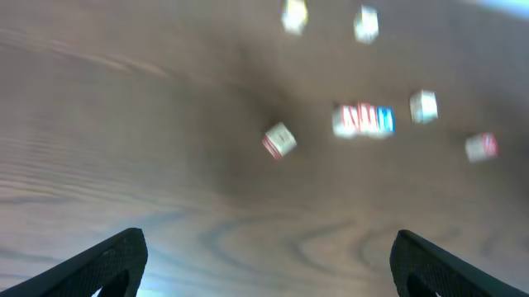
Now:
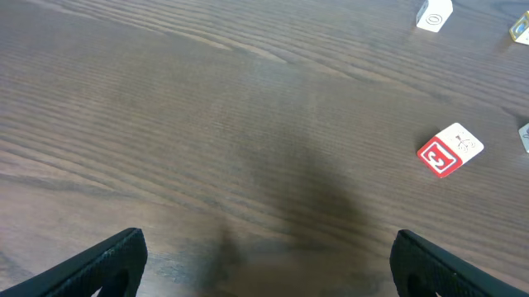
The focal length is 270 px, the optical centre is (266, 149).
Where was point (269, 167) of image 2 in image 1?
[165, 166]
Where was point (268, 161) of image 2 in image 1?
[164, 162]
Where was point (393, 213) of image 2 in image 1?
[243, 185]
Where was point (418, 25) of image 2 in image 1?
[285, 24]
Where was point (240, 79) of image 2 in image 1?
[138, 96]
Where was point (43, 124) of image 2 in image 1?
out of view
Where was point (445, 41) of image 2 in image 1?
[304, 38]
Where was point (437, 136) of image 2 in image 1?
[269, 137]
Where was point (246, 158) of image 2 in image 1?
[149, 162]
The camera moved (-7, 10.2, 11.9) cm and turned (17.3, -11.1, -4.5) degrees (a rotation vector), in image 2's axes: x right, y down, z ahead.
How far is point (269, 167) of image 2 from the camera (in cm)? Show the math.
Same point in image 1: (165, 166)
Lens distortion: small
Without the rotation = (165, 166) rotated by (-17.3, 11.1, 4.5) degrees = (213, 243)
Shift in y = 243 - 167 = 76 px
Pixels from centre = 243 - 149 = 94 px
Depth = (focal length * move down - pixels from centre * move ahead) / shift = (270 * 10.2 - 94 * 11.9) / 76 = (2754 - 1118.6) / 76 = 1635.4 / 76 = 21.5 cm
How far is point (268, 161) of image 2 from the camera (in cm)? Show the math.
Same point in image 1: (164, 162)
Lens distortion: small
Without the rotation = (164, 162) rotated by (-17.3, 11.1, 4.5) degrees = (213, 238)
Shift in y = 238 - 161 = 77 px
Pixels from centre = 238 - 149 = 89 px
Depth = (focal length * move down - pixels from centre * move ahead) / shift = (270 * 10.2 - 89 * 11.9) / 77 = (2754 - 1059.1) / 77 = 1694.9 / 77 = 22.0 cm
